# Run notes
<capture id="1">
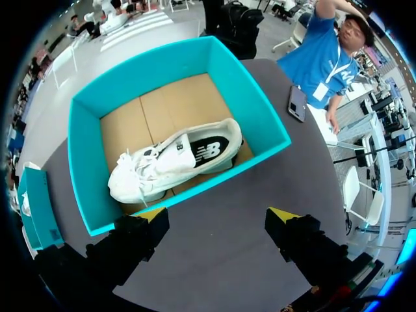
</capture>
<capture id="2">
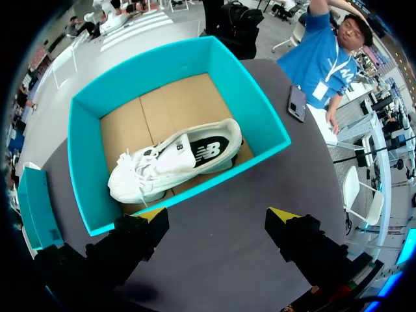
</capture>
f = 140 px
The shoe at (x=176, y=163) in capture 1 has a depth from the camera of 19.8 centimeters.
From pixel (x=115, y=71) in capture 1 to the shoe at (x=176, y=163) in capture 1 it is 25.0 centimeters.
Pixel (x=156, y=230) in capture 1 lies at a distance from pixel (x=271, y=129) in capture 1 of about 22.7 centimeters.
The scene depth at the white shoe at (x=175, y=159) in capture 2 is 20.0 centimeters.
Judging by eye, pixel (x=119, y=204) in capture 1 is 25.6 centimeters from the camera.
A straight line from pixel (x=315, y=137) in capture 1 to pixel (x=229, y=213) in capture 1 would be 38.5 centimeters long.
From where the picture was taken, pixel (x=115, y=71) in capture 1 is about 18.4 centimeters away.
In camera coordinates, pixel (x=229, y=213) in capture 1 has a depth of 30.1 centimeters.
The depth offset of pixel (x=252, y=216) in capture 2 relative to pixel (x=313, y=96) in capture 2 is -27.5 centimeters.
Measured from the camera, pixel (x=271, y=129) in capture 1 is 22.6 centimeters away.
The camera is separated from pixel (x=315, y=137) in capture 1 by 38.6 centimeters.
